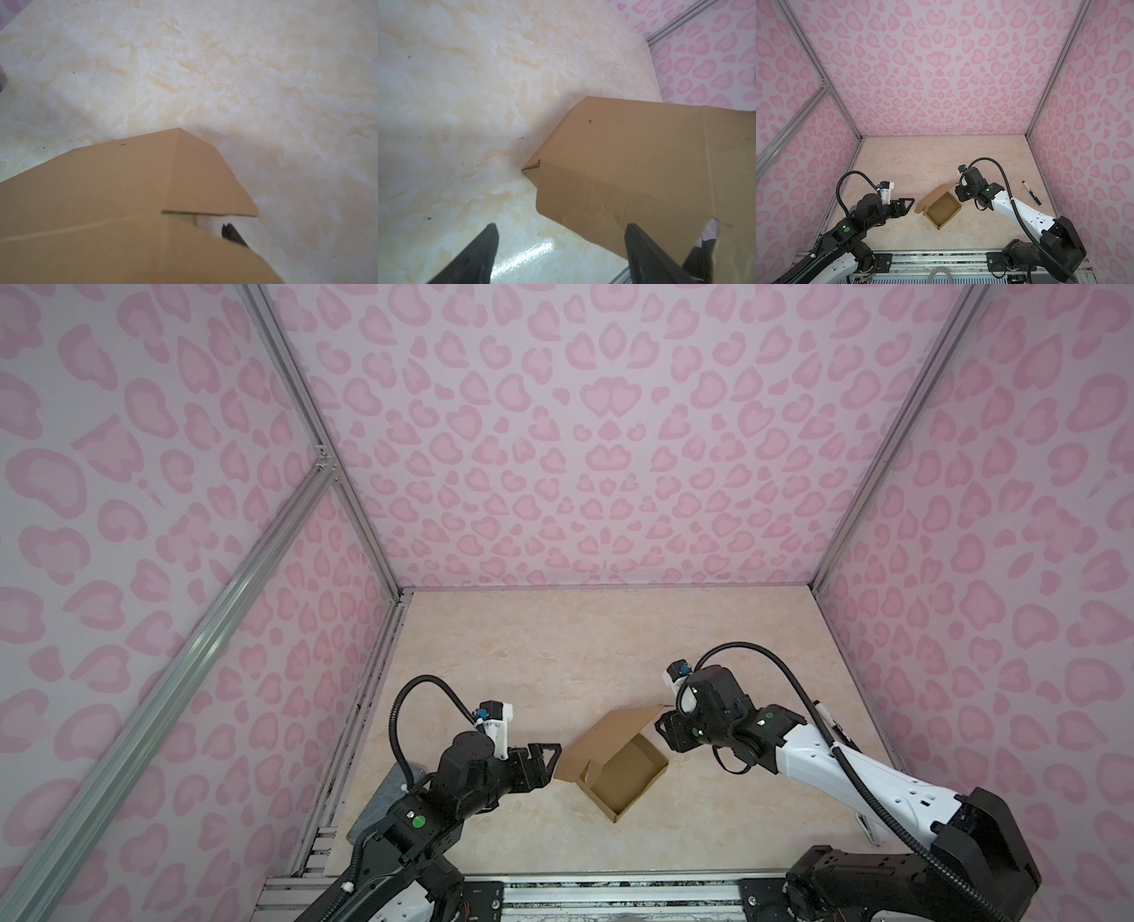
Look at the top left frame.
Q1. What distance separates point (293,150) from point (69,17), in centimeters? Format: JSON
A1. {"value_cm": 52.3}

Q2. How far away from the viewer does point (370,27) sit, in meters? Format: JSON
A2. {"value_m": 0.277}

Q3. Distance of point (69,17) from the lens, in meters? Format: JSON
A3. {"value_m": 0.355}

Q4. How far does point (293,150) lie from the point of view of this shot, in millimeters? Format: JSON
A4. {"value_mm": 229}

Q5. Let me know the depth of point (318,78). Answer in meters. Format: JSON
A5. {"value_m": 0.258}

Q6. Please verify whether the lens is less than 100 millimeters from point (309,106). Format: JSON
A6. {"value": false}

